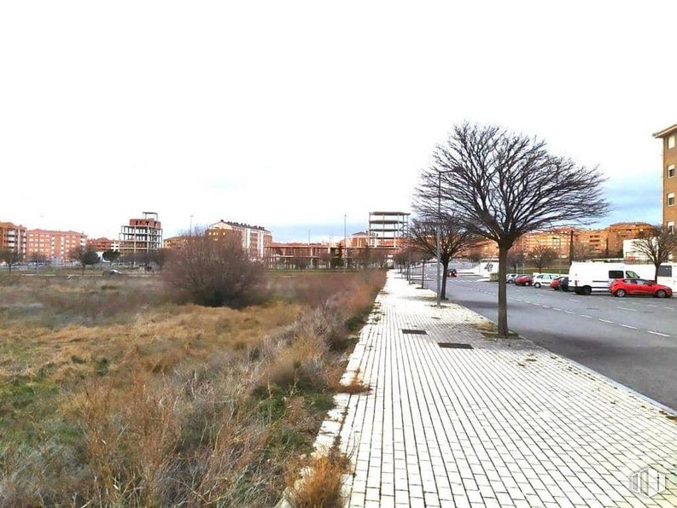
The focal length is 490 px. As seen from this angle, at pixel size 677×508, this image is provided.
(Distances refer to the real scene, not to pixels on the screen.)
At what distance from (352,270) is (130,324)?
161 feet

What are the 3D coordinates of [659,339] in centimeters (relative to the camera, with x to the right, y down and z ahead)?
(883, 235, 1337)

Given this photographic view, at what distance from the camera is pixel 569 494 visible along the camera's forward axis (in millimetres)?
3912

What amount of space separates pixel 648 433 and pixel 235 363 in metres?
6.12

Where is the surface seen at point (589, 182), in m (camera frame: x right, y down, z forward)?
(6.66, -1.90, 12.90)

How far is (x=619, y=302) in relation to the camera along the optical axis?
91.2 feet

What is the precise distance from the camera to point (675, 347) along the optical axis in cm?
1187

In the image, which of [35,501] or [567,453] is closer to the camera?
[35,501]

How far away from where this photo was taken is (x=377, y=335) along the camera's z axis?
1370 cm

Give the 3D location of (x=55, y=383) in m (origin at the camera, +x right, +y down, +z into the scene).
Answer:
(-5.94, 2.73, 10.21)

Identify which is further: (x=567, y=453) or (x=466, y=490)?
(x=567, y=453)

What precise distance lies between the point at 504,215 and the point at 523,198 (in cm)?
71

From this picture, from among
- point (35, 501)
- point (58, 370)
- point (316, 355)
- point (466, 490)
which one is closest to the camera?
point (35, 501)

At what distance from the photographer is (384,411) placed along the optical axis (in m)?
6.25

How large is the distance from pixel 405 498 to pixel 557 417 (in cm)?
320

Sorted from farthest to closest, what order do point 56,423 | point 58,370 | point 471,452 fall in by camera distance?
point 58,370 → point 56,423 → point 471,452

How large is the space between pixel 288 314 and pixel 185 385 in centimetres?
1456

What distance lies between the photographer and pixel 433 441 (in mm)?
5098

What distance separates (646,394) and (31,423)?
28.6 feet

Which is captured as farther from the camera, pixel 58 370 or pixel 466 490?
pixel 58 370

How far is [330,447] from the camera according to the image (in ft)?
15.5

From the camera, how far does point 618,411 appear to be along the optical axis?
6.38 m

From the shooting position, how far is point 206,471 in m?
3.51
